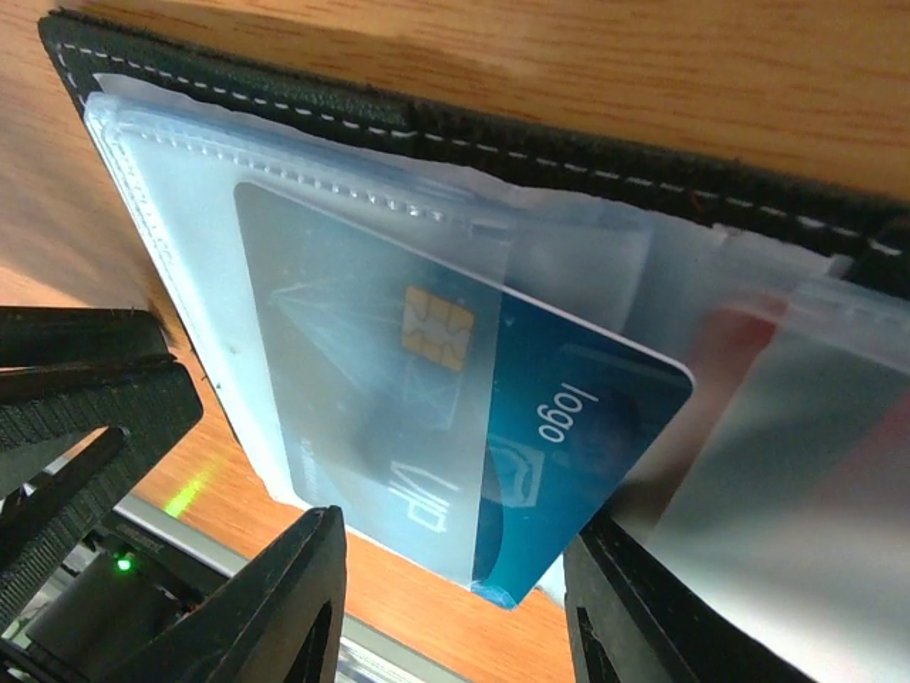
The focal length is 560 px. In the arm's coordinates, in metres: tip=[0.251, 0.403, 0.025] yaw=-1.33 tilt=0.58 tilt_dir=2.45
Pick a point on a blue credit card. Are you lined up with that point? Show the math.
Blue credit card: at (418, 373)
Spot straight below the gripper: (458, 528)
Error right in the picture ≈ -0.005 m
Error up in the picture ≈ 0.036 m
Picture right, in the arm's axes = (cos(yaw), sin(yaw)) = (cos(-1.33), sin(-1.33)) = (0.238, -0.971)
Picture up, in the arm's axes = (-sin(yaw), cos(yaw)) = (0.971, 0.238)
Move = error right × picture right + error up × picture up = -0.005 × (0.238, -0.971) + 0.036 × (0.971, 0.238) = (0.034, 0.013) m
Target = tip + move = (0.251, 0.403) + (0.034, 0.013) = (0.285, 0.416) m
Length of the move = √(0.034² + 0.013²) = 0.036 m
Lined up (within 0.02 m)? 0.036 ≥ 0.02, so no
